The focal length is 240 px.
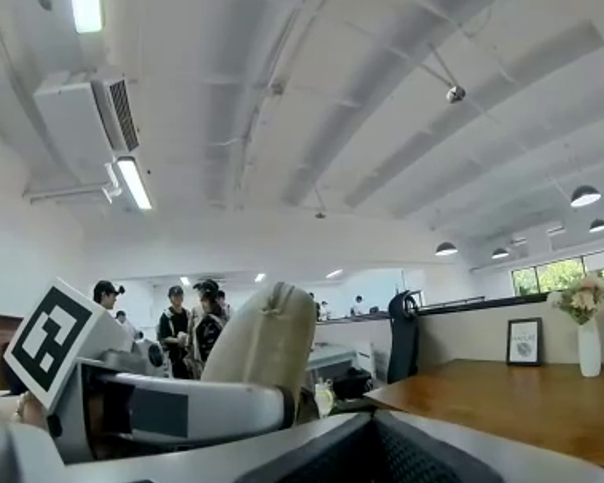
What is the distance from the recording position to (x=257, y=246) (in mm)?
4798

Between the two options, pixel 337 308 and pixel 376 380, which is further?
pixel 337 308

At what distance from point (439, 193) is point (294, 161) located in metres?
2.94

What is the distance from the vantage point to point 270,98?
257.3cm

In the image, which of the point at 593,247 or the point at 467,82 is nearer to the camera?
the point at 467,82

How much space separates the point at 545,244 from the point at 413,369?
5.96 m

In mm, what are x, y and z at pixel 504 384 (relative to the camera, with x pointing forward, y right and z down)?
(500, 635, 453)

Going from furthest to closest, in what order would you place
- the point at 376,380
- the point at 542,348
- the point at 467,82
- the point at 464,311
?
the point at 467,82 → the point at 376,380 → the point at 464,311 → the point at 542,348

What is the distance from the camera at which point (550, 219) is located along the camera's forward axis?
12.617 feet

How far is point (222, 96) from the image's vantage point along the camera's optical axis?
8.721 feet

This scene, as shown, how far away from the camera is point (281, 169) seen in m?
4.15

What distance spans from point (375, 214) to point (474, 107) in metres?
3.08

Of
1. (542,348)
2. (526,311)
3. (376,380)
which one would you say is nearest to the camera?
(542,348)

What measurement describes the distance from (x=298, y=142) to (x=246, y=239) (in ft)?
6.84

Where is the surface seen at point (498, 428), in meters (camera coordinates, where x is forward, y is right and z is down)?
(0.307, 0.411, 0.407)

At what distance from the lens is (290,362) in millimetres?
128

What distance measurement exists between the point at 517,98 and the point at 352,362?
3.90m

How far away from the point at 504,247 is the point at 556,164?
2.63 m

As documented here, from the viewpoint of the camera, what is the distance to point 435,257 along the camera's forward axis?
5211 mm

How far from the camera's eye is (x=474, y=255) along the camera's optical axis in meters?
5.23

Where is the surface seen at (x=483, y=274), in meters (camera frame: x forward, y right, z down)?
(4.990, 4.617, 0.710)

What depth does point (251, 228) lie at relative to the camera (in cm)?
487.2

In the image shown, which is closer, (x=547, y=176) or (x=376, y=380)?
(x=376, y=380)
